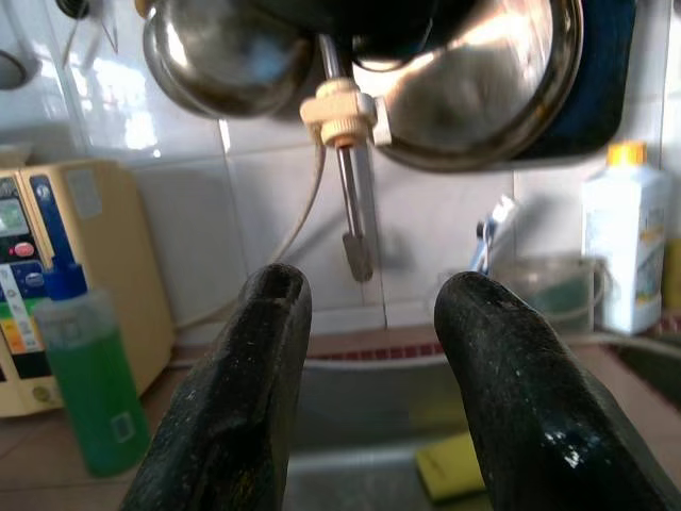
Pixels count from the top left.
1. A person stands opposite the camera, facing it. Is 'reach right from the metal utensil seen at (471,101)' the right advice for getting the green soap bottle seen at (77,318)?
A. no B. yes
B.
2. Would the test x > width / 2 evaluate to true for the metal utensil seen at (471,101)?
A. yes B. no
A.
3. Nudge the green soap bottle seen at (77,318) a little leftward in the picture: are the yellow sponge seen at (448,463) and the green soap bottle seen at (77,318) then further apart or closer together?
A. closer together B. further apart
B.
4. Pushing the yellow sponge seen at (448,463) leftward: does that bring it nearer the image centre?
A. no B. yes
B.
